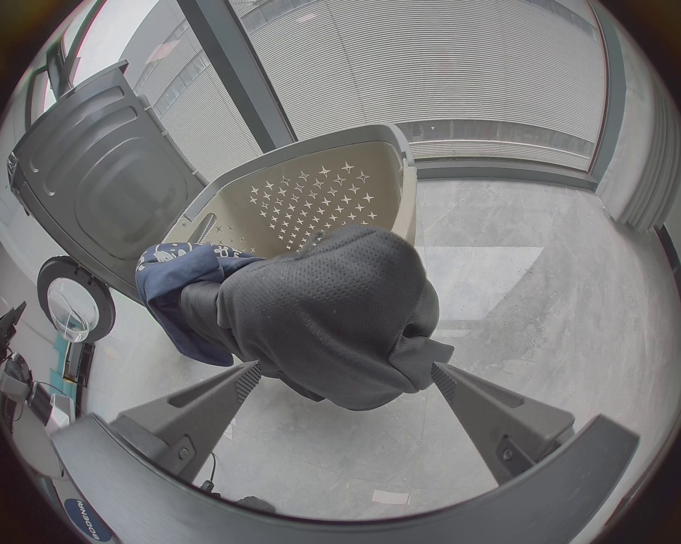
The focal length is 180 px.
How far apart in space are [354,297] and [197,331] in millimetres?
238

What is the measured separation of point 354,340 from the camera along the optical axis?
85 millimetres

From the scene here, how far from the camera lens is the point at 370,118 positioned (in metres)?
0.566

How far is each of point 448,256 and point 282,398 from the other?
566mm

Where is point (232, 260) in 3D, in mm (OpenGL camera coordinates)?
(-164, 15, -257)

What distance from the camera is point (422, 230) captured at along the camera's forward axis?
1.770 ft

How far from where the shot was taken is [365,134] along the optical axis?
0.695ft

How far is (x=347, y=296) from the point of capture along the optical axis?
0.240 ft

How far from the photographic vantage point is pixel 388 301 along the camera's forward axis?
0.258ft

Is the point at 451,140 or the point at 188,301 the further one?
the point at 451,140

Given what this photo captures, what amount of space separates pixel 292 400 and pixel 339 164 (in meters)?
0.501

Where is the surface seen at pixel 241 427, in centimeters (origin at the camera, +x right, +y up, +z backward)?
(-26.3, -41.7, -35.9)

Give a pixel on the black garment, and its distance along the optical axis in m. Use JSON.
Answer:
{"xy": [335, 311], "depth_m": 0.075}

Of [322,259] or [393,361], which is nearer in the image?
[322,259]

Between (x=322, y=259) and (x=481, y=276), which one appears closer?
(x=322, y=259)

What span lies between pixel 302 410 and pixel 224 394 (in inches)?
15.63

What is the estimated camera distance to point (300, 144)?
0.812 feet

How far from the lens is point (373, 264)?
0.074m
